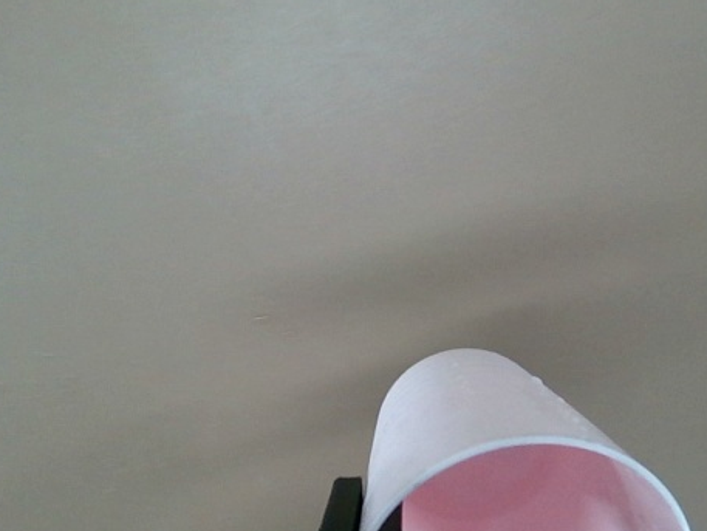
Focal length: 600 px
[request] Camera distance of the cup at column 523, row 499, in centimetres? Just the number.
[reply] 19.1
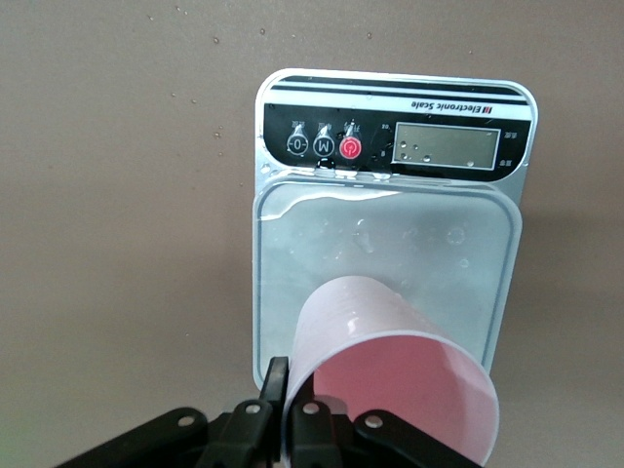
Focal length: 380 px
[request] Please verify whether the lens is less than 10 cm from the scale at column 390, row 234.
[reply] nope
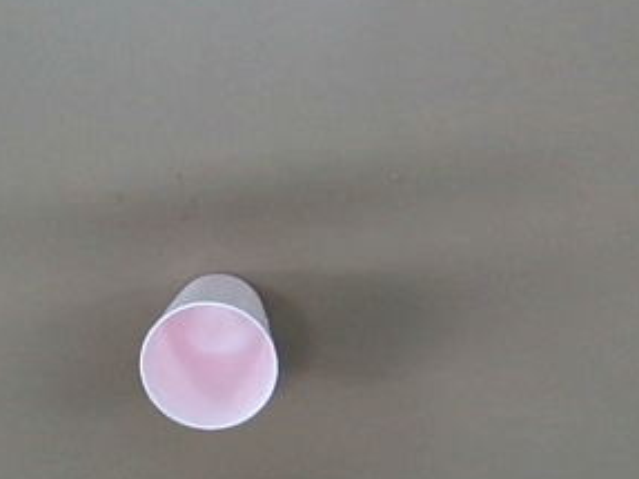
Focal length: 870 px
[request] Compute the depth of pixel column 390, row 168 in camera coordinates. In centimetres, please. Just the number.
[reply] 53.4
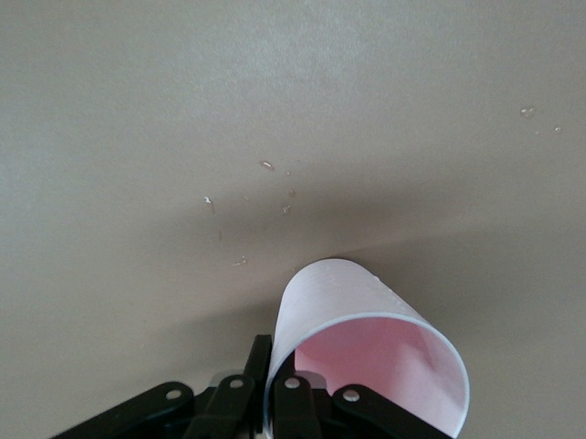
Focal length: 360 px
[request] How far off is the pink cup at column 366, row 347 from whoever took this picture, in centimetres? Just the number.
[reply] 19.8
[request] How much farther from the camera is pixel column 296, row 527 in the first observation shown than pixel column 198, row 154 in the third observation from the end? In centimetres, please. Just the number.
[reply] 15.7
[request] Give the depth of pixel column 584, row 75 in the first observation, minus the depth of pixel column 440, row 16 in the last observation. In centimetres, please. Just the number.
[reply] 15.6
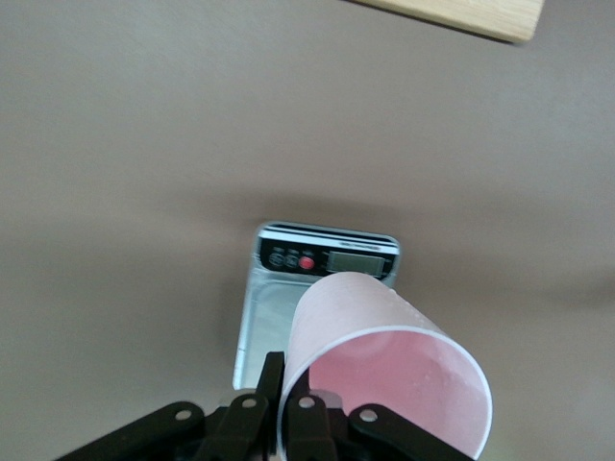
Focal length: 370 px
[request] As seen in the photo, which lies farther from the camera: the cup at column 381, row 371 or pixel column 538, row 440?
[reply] pixel column 538, row 440
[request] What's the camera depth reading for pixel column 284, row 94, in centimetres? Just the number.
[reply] 33.3
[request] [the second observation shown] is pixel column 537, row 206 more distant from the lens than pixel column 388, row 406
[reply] yep
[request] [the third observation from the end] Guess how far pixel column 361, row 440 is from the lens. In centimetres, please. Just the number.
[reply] 58.4
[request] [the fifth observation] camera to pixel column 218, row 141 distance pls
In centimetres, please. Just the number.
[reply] 33.7
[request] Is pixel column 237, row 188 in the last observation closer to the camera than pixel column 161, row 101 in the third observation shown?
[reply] yep
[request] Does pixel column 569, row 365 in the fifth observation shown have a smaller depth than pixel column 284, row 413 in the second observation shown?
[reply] nope
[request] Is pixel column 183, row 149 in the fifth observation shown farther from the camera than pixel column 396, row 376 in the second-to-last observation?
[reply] yep
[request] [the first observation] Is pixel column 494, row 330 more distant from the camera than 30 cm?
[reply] yep
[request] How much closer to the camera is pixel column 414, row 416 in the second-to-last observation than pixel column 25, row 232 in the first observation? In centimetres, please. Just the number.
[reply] 26.4
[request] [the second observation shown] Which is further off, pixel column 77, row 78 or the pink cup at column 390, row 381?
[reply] pixel column 77, row 78
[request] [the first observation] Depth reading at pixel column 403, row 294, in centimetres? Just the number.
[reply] 35.5
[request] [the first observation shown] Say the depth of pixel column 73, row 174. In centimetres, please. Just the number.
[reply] 35.5
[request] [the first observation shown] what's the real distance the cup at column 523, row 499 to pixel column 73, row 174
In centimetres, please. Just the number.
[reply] 29.9
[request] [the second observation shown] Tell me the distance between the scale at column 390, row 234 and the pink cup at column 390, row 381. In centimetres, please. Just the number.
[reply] 7.6
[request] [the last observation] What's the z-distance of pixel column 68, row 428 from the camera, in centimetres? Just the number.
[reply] 40.6
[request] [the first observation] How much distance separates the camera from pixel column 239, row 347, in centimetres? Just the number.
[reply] 36.9
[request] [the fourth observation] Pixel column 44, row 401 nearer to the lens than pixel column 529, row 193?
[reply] nope
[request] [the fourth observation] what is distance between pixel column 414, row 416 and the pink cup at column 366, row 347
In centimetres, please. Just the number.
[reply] 9.9
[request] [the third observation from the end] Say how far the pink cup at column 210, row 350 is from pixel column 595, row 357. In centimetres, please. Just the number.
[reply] 25.4
